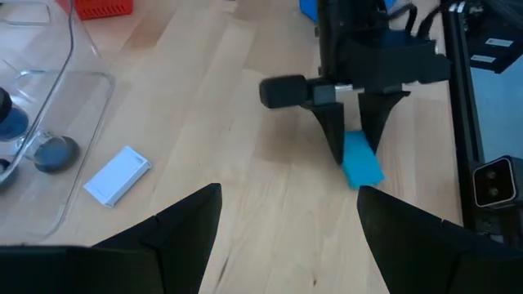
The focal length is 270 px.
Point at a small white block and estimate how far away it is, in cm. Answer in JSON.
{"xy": [124, 170], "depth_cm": 28.7}
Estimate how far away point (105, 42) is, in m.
0.40
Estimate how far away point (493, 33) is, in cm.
52.5
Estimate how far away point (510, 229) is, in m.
0.24
